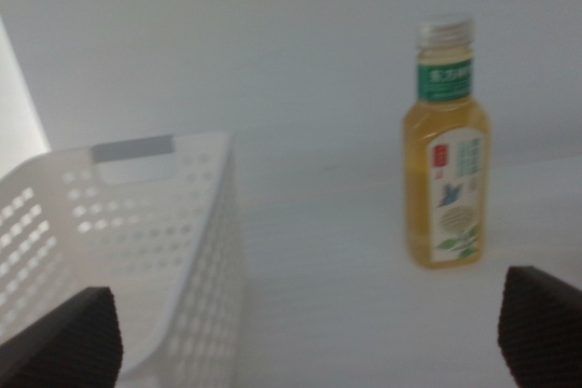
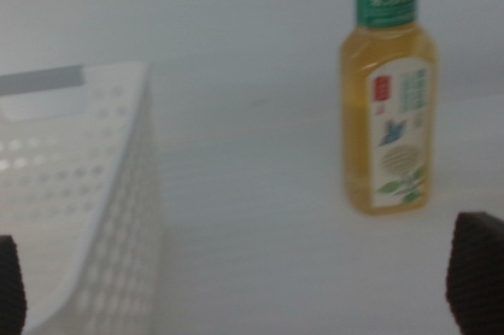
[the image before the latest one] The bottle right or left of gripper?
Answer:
right
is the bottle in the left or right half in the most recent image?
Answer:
right
